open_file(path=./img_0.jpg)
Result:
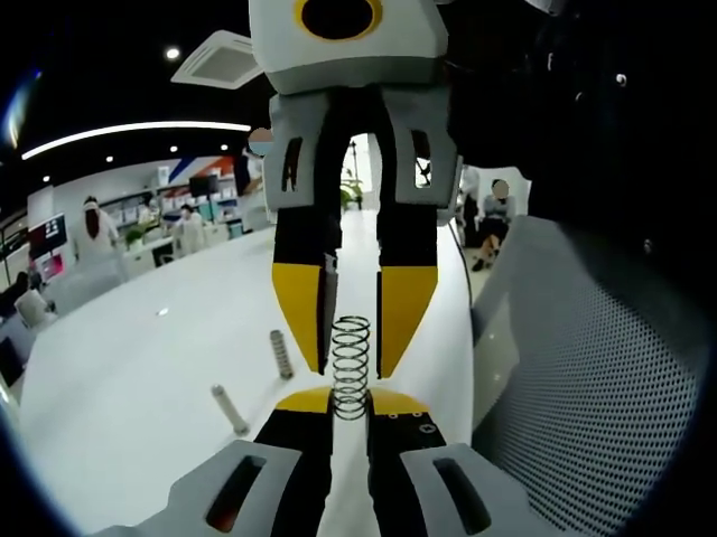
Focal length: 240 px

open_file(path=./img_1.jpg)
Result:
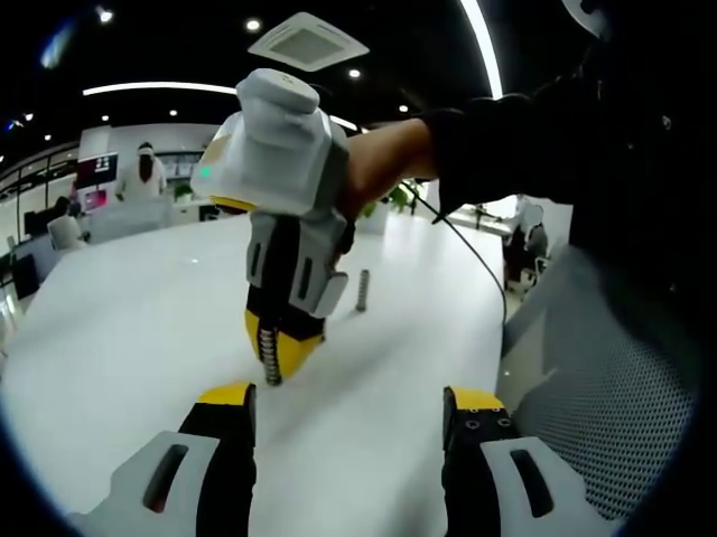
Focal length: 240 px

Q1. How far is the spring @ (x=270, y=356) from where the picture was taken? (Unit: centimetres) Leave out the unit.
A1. 17.3

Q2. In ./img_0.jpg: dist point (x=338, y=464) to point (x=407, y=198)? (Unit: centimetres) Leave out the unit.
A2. 18.6

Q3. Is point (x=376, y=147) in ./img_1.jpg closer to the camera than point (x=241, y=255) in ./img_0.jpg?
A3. yes

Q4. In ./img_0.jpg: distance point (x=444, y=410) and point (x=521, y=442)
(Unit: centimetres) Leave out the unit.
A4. 8.2

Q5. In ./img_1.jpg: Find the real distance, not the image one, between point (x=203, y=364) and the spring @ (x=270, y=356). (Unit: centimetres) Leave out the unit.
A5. 8.6

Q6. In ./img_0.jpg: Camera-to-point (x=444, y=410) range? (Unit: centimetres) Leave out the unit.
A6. 18.3

